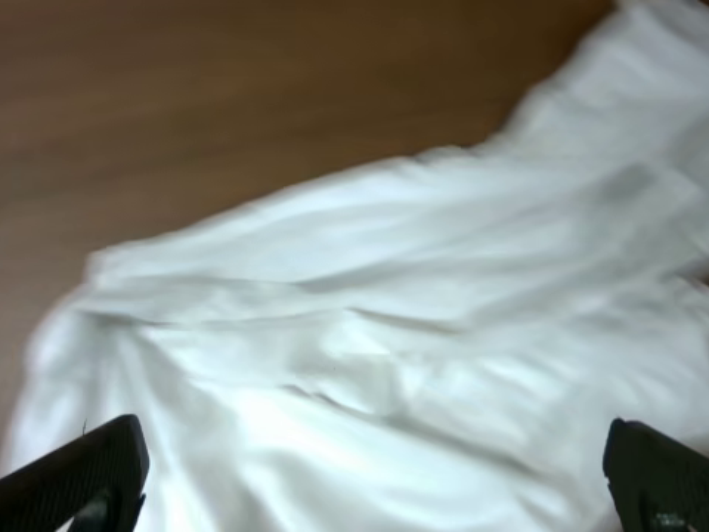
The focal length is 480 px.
Q: How far should I advance the hand so its fingertips are level with the white cloth at pixel column 375, row 346? Roughly is fine.
A: 0.16 metres
